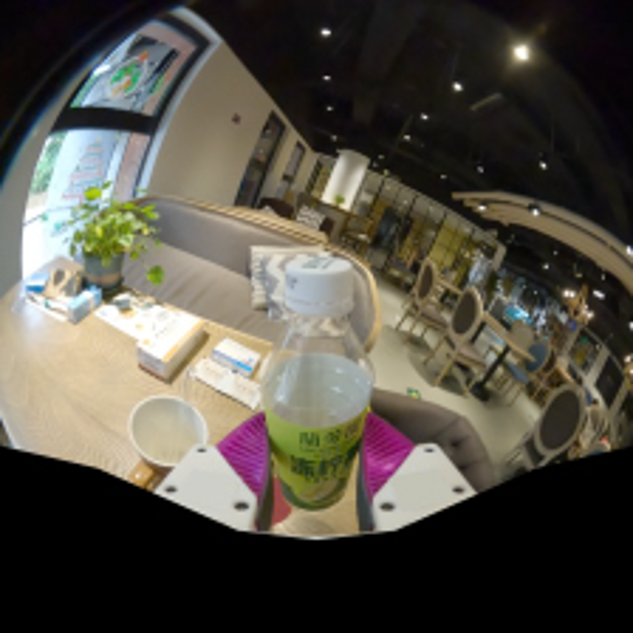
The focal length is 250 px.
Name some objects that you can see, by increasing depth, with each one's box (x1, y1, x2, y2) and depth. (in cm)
- white cup: [127, 396, 209, 472], 22.3 cm
- white tissue box: [136, 311, 203, 381], 39.8 cm
- blue and white box: [212, 339, 260, 379], 48.9 cm
- striped cushion: [263, 254, 319, 319], 124.1 cm
- striped cushion: [252, 246, 322, 311], 132.3 cm
- gray sofa: [124, 198, 381, 350], 138.2 cm
- wooden chair: [424, 288, 486, 396], 198.2 cm
- wooden chair: [396, 260, 449, 339], 273.4 cm
- striped cushion: [297, 206, 325, 229], 377.2 cm
- white pillar: [322, 150, 370, 209], 450.7 cm
- wooden chair: [339, 215, 373, 257], 516.7 cm

